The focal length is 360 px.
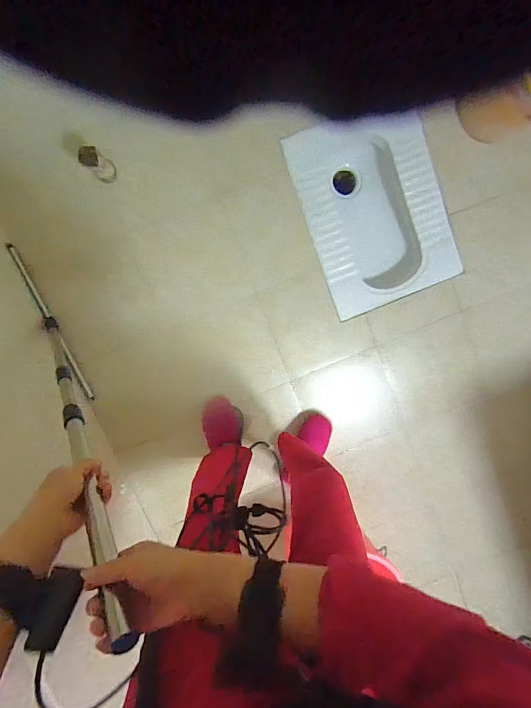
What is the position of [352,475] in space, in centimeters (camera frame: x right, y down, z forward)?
(29.1, 40.3, 121.4)

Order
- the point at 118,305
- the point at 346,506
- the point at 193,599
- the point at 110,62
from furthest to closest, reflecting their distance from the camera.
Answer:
the point at 118,305, the point at 110,62, the point at 346,506, the point at 193,599

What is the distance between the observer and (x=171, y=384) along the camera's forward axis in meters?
1.20

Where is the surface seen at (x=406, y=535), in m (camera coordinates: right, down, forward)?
(0.475, 0.609, 1.226)

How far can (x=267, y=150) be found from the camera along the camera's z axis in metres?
0.99

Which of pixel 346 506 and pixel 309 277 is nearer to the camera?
pixel 346 506

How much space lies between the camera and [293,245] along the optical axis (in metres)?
1.04

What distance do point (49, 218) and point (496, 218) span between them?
4.355 ft

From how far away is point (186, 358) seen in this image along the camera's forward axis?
118.8 centimetres

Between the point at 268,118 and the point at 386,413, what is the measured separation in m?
0.94

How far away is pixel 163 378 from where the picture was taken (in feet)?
3.91

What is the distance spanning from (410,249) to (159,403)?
3.114 feet

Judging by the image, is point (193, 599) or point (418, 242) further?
point (418, 242)

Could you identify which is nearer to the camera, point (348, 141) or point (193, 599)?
point (193, 599)

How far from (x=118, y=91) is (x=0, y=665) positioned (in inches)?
43.81

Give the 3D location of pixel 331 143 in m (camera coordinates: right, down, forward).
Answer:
(0.209, -0.673, 1.164)

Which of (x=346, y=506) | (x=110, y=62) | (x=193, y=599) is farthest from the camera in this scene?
(x=110, y=62)

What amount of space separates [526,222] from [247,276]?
0.86m

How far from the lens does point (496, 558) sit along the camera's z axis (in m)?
1.19

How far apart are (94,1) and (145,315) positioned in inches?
29.10

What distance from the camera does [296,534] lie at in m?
0.67

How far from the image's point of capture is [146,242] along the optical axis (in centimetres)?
108.5

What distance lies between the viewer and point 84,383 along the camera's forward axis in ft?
3.37
